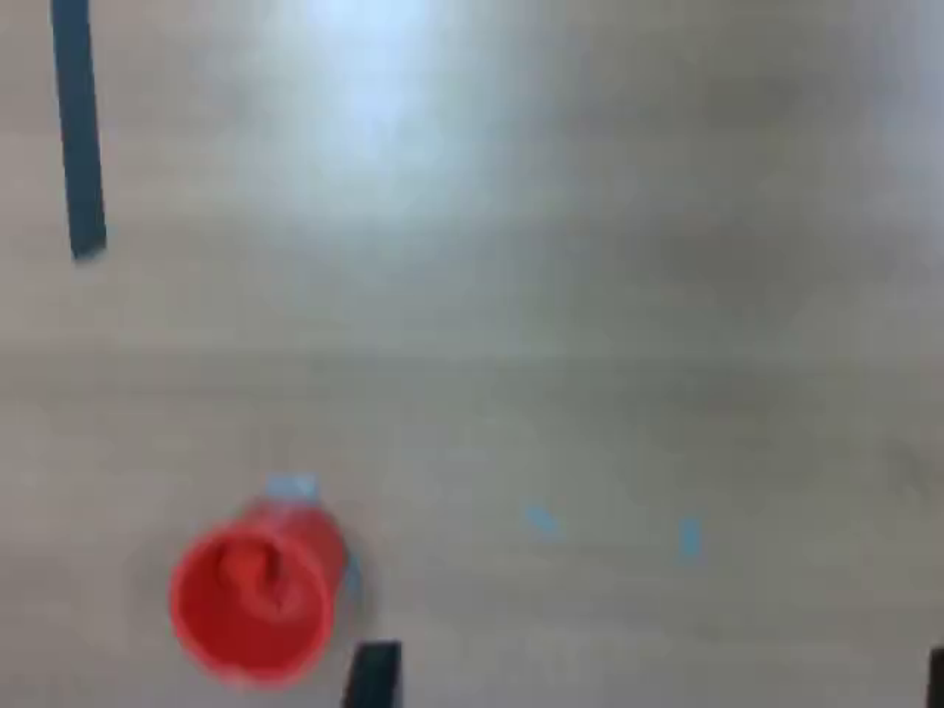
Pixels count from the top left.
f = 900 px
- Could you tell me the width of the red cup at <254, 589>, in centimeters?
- About 9.3 centimeters
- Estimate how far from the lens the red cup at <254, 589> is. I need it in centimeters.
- About 58.4 centimeters
